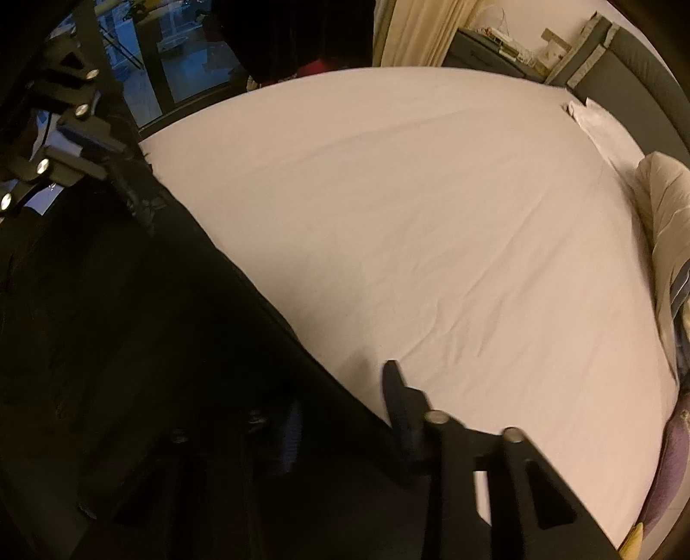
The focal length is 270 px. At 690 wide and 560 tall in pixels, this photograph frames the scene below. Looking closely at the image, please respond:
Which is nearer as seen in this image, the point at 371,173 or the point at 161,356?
the point at 161,356

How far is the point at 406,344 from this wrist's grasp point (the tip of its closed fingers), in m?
0.044

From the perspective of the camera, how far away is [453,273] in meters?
0.173

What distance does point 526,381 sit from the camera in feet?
0.518

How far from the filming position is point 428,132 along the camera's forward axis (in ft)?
0.730

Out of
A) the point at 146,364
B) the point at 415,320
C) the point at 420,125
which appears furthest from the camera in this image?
the point at 420,125

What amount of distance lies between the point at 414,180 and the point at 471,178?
0.206 feet

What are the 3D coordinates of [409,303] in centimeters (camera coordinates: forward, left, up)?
(16.2, -3.9, -0.1)

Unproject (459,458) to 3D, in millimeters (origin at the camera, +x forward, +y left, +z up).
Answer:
(62, -33, -45)

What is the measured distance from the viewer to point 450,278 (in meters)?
0.172

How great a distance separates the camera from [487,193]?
0.206 metres

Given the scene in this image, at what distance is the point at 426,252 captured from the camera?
0.176 meters

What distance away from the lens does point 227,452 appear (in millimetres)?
61

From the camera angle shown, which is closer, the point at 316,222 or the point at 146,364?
the point at 146,364

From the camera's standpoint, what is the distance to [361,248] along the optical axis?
17.0 cm

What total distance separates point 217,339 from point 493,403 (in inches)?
6.86

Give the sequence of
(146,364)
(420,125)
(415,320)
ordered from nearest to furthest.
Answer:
(146,364)
(415,320)
(420,125)

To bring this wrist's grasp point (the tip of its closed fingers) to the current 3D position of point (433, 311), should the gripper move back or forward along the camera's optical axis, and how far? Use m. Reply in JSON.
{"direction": "forward", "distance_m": 0.033}

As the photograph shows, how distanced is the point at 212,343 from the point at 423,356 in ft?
0.392

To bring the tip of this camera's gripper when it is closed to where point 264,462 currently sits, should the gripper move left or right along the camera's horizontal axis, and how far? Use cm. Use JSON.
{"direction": "left", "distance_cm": 2.4}

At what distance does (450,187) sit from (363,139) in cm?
8.7

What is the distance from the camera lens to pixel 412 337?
156 millimetres

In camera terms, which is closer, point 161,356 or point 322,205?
point 161,356

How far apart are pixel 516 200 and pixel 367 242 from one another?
17.1cm

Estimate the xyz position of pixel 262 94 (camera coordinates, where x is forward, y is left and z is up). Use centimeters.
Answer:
(22.0, 9.2, 22.7)

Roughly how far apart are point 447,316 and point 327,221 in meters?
0.100

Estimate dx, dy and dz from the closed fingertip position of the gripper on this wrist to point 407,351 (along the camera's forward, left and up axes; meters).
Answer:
(0.024, -0.035, 0.007)
